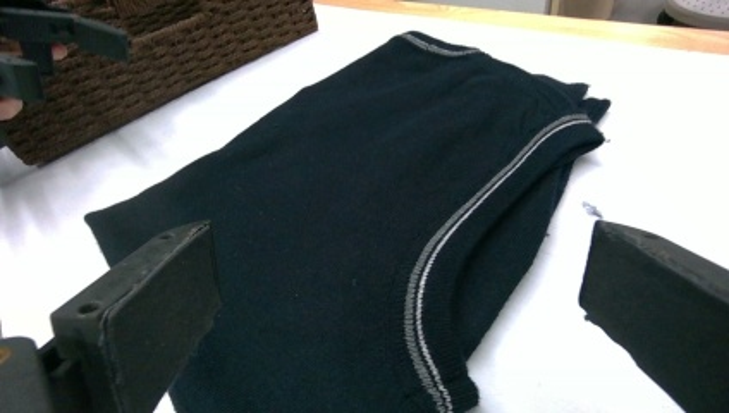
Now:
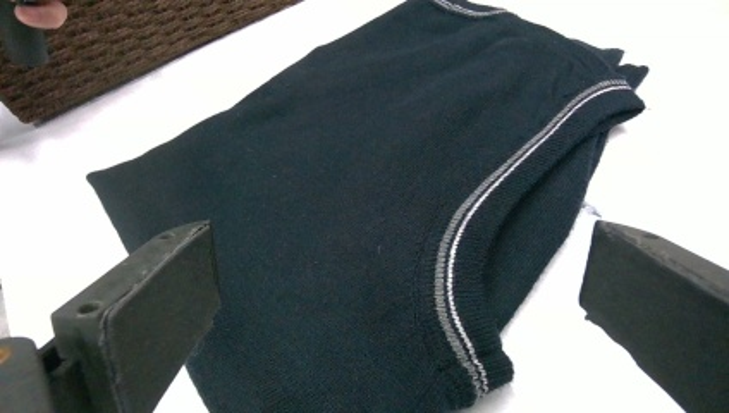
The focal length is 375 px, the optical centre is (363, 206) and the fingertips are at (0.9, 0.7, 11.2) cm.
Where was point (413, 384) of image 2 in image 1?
[380, 411]
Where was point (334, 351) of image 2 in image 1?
[310, 381]
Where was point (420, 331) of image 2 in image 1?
[389, 360]
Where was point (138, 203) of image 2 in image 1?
[132, 242]
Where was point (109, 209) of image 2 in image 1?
[104, 248]
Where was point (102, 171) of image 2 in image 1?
[98, 211]
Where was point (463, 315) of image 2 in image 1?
[430, 343]
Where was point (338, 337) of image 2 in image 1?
[313, 367]
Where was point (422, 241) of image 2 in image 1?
[393, 273]
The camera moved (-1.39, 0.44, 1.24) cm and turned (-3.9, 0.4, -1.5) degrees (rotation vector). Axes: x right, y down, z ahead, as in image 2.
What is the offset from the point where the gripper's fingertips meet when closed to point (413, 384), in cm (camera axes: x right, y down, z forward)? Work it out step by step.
Match in image 1: (380, 411)
Lens distortion: small
Corrected for the turn = (380, 411) rotated by (3.9, -0.4, 1.5) degrees = (372, 379)
Shift in x = 372 − 413 = -41 px
Pixels from centre = 372 − 363 = 9 px
Depth = (focal length × move right − pixels from centre × move ahead) / shift = (375 × (-1.39) − 9 × 1.24) / (-41) = (-521.25 − 11.16) / (-41) = -532.41 / (-41) = 13.0 cm
Right of the camera = (x − centre x) × depth / focal length = (413 − 363) × 13.0 / 375 = 1.7 cm
Down from the camera = (y − centre y) × depth / focal length = (384 − 206) × 13.0 / 375 = 6.2 cm
From the fingertips = (right, down, depth) − fingertips = (1.7, 6.2, 13.0) − (0.9, 0.7, 11.2) = (0.8, 5.5, 1.8) cm
Between the fingers? no
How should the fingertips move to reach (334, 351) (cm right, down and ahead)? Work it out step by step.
Match in image 1: (310, 381)
Lens distortion: small
Corrected for the turn = (310, 381) rotated by (3.9, -0.4, 1.5) degrees = (305, 350)
Shift in x = 305 − 334 = -29 px
Pixels from centre = 305 − 363 = -58 px
Depth = (focal length × move right − pixels from centre × move ahead) / shift = (375 × (-1.39) − (-58) × 1.24) / (-29) = (-521.25 − (-71.92)) / (-29) = -449.33 / (-29) = 15.5 cm
Right of the camera = (x − centre x) × depth / focal length = (334 − 363) × 15.5 / 375 = -1.2 cm
Down from the camera = (y − centre y) × depth / focal length = (351 − 206) × 15.5 / 375 = 6.0 cm
From the fingertips = (right, down, depth) − fingertips = (-1.2, 6.0, 15.5) − (0.9, 0.7, 11.2) = (-2.1, 5.3, 4.3) cm
Between the fingers? no
